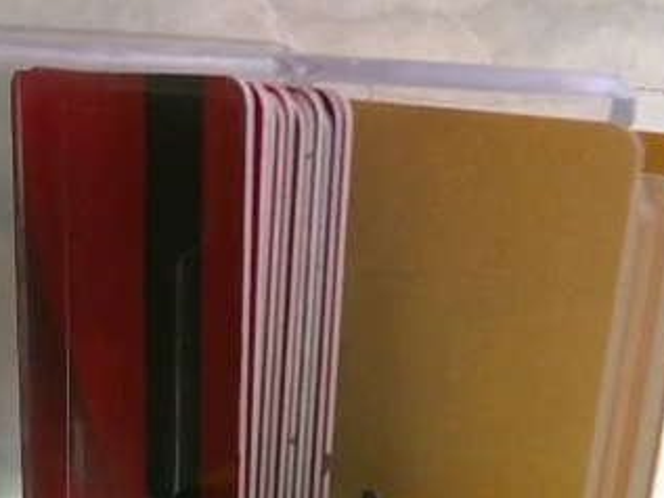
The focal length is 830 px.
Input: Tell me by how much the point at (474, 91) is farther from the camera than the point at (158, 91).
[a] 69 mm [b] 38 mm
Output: a
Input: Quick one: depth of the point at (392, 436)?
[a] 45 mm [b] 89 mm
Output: b
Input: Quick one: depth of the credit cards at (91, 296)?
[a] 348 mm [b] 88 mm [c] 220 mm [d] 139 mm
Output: b
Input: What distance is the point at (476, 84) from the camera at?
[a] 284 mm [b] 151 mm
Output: b
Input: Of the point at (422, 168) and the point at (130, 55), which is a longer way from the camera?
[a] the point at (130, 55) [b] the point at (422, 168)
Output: a
